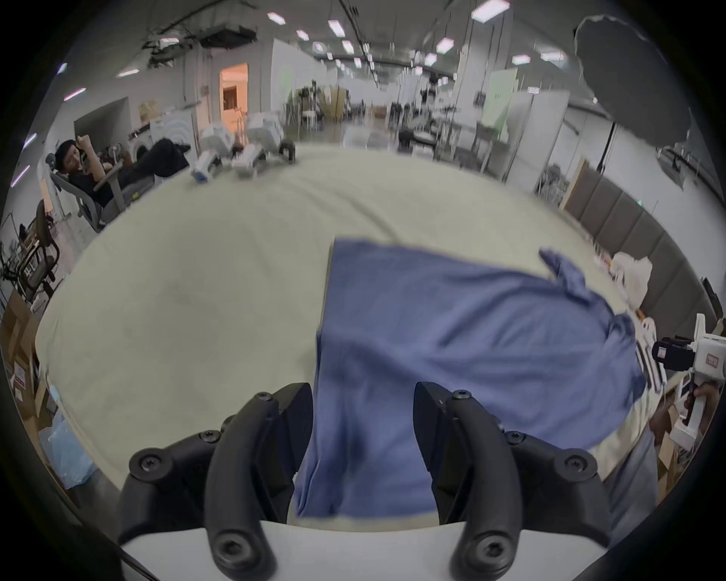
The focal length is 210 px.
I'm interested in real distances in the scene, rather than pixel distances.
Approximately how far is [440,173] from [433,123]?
3.621 meters

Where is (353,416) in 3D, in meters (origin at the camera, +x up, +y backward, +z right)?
(-0.109, -0.165, -0.009)

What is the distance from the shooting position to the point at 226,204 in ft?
1.288

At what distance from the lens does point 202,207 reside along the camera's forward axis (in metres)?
0.380

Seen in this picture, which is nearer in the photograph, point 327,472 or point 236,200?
point 327,472

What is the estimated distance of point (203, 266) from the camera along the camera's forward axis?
0.258 metres

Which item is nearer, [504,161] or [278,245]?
[278,245]

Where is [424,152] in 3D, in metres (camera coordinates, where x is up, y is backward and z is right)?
(2.155, -2.802, 0.951)

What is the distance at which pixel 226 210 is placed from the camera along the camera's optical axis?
0.374 meters

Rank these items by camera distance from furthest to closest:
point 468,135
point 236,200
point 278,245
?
point 468,135, point 236,200, point 278,245

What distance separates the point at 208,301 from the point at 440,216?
48.1 cm

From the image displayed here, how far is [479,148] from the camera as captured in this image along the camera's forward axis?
351.9 cm

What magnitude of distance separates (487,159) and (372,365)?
14.298 feet

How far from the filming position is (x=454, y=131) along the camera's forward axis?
117.72 inches

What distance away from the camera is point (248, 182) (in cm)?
49.0

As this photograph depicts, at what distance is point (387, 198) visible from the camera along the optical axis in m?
0.489

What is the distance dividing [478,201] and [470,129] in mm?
3579

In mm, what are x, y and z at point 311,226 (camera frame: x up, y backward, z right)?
(113, -357, -92)

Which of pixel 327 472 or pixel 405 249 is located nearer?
pixel 327 472

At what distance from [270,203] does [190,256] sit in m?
0.204

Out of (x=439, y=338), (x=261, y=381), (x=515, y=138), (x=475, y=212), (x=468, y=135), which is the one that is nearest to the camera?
(x=261, y=381)

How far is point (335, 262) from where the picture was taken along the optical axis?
11.60 inches

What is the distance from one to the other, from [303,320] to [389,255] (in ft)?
0.528
